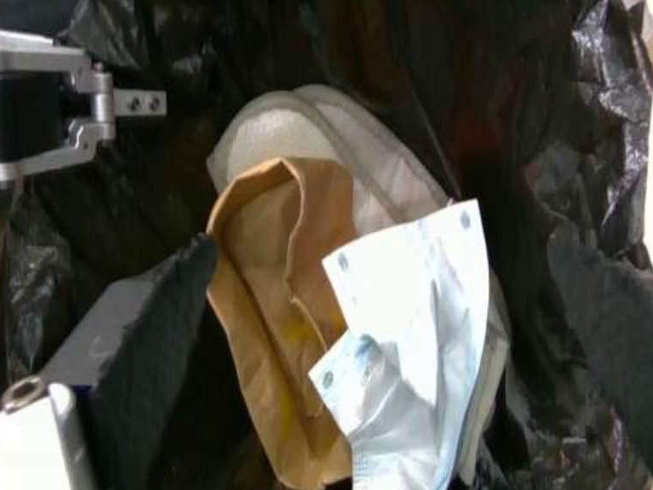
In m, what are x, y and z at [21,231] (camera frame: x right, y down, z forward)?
(-0.157, -0.005, 0.226)

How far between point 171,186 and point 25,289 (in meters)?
0.09

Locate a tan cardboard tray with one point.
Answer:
(273, 304)

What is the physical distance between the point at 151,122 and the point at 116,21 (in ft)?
0.16

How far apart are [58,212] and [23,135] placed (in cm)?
4.9

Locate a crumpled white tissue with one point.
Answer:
[420,329]

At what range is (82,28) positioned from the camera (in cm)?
22.5

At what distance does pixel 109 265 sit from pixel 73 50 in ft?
0.30

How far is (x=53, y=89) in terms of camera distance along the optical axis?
0.20 meters

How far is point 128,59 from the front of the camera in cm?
23.5

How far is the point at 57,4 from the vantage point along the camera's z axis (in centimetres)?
32.1

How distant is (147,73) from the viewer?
9.76 inches

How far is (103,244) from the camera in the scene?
0.838ft

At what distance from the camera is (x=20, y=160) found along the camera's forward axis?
19.4 centimetres

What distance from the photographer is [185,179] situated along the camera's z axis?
0.937 ft

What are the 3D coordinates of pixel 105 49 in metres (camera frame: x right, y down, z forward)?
(-0.116, -0.077, 0.230)
